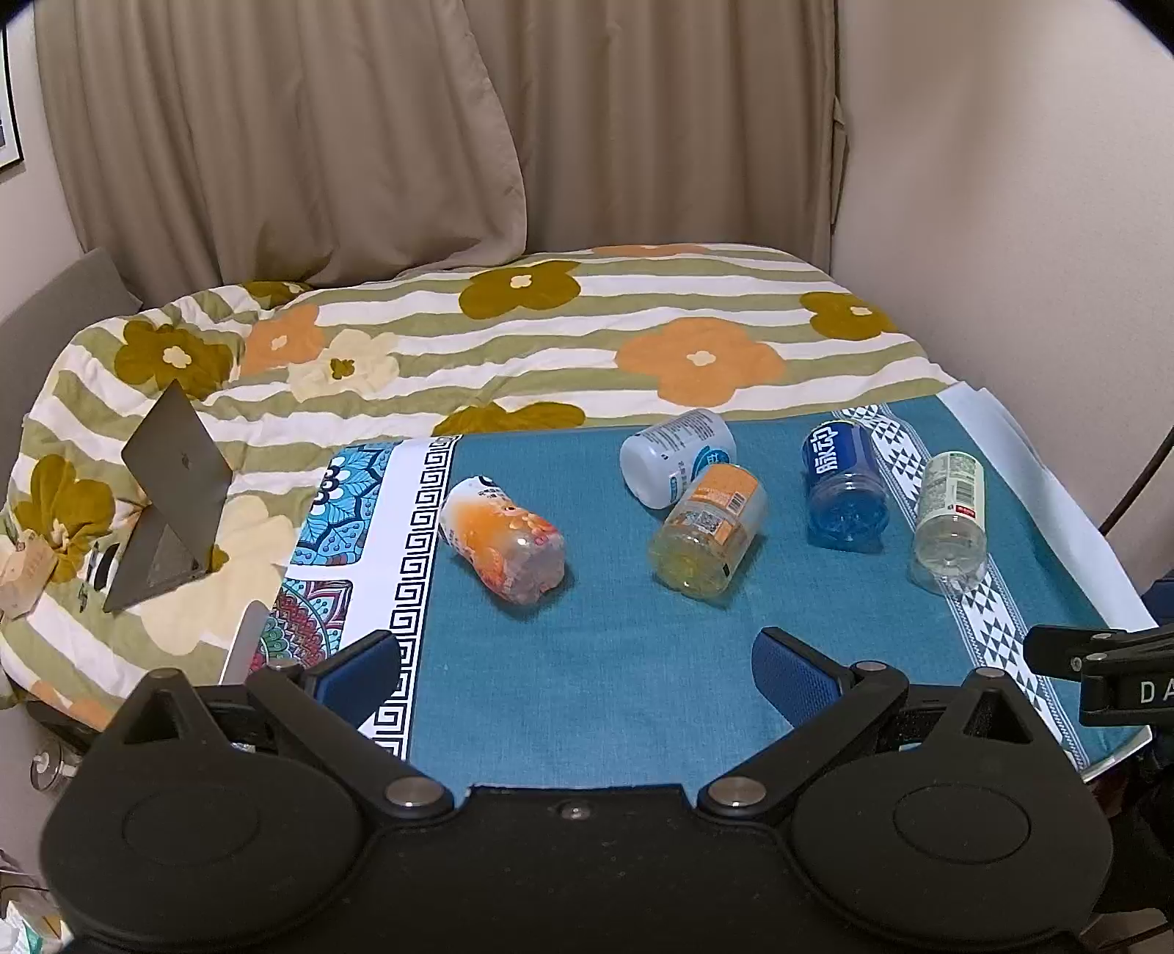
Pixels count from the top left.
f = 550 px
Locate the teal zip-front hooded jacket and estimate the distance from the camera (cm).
Not in this picture.
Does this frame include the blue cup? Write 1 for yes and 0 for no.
1
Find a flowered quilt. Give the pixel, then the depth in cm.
(602, 323), 101.0 centimeters
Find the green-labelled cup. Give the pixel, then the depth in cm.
(951, 518), 33.2 centimeters
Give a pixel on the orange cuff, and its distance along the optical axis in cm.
Not found.
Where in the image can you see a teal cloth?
(602, 661)
